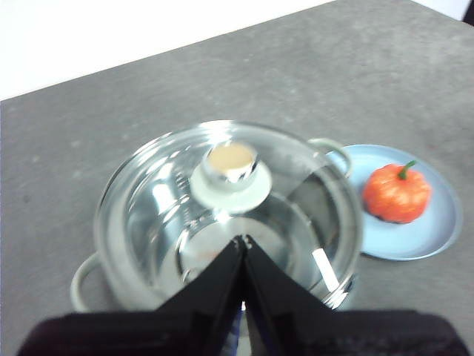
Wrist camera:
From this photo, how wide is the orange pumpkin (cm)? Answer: 8.2 cm
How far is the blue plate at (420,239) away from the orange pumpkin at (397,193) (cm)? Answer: 7.6 cm
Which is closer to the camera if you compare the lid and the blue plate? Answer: The lid
